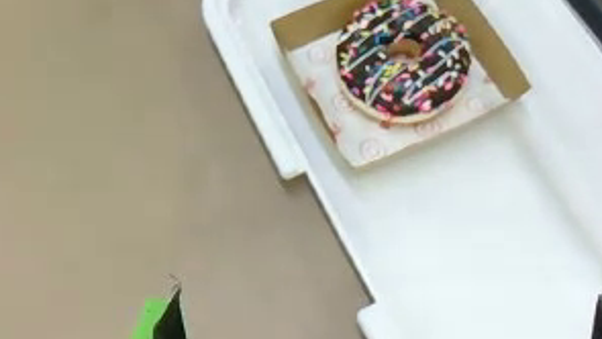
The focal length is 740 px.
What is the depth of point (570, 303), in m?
0.460
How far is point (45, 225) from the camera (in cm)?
46.9
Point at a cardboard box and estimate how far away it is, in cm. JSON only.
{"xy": [362, 139], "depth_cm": 49.2}
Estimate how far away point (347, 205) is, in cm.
47.2
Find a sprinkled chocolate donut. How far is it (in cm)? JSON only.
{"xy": [403, 52], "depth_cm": 50.4}
